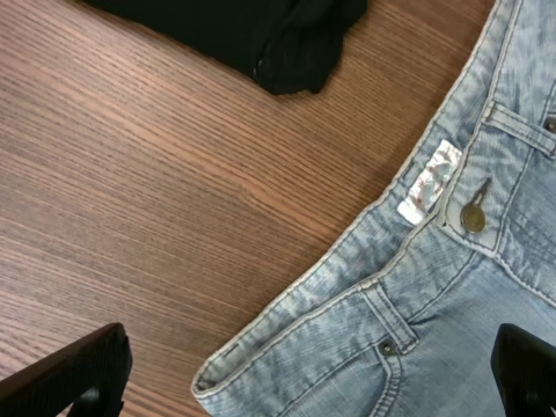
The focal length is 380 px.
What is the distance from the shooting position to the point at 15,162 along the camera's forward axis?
0.200m

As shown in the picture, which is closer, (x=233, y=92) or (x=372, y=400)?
(x=233, y=92)

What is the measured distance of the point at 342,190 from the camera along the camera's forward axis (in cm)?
21.2

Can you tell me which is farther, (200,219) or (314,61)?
(200,219)

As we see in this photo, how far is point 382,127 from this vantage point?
0.684ft

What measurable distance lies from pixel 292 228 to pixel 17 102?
15.1 cm

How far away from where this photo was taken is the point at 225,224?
0.210 metres

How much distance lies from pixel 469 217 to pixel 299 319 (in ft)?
0.390

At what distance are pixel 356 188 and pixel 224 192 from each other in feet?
0.242

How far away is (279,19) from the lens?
0.549 feet

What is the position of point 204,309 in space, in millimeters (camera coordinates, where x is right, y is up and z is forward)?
(-41, -57, 216)

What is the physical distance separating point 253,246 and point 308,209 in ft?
0.123

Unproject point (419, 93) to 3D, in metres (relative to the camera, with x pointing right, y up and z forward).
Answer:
(0.081, 0.066, 0.207)

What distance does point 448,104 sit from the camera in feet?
0.684

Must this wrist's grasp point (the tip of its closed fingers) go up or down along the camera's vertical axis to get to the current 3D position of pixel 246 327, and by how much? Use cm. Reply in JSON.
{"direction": "down", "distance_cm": 3.2}

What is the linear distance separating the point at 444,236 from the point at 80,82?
215 millimetres

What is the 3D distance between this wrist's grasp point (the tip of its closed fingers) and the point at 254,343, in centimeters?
12.6

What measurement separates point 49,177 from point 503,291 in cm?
26.9

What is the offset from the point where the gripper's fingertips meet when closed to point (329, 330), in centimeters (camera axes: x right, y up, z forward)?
(2.2, -3.7, 12.3)

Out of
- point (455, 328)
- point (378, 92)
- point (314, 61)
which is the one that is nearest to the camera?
point (314, 61)

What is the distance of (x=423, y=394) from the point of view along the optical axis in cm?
23.2

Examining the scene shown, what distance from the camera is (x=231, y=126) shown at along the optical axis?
0.204 m

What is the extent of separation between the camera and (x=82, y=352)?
0.081 meters

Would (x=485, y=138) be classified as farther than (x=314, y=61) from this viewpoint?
Yes

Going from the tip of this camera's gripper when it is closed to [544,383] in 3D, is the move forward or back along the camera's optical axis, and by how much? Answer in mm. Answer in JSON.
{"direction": "back", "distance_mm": 25}

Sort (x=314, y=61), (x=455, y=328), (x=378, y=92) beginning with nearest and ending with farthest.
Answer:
(x=314, y=61) < (x=378, y=92) < (x=455, y=328)

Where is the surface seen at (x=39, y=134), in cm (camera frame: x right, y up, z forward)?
(-11.8, 3.7, 19.9)
